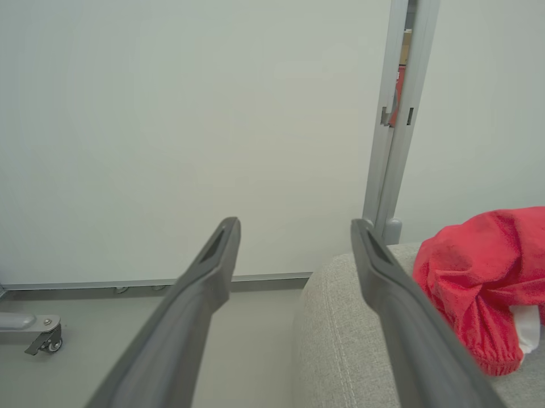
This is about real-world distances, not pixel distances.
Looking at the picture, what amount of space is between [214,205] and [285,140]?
22.2cm

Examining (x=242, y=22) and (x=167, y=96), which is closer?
(x=242, y=22)

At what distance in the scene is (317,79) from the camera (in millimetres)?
530

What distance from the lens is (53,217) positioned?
651 millimetres

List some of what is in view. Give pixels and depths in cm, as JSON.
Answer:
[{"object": "seat", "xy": [342, 317], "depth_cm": 31.1}]

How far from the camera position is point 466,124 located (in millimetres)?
570

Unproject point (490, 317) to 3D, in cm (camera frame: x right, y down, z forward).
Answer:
(17.3, 9.0, 20.9)

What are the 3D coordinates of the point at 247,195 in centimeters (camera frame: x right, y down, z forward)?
(-5.5, -1.8, 64.0)

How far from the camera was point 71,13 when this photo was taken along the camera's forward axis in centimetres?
46.3

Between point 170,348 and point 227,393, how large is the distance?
2.003 ft

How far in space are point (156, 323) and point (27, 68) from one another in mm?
664

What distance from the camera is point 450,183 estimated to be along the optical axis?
24.86 inches

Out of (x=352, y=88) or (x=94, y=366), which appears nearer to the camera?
(x=352, y=88)

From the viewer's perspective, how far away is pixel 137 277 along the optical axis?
2.430ft

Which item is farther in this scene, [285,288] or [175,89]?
[285,288]

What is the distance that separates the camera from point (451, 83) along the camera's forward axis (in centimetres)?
53.2

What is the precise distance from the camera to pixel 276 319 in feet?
2.32

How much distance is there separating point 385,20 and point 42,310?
3.533 ft
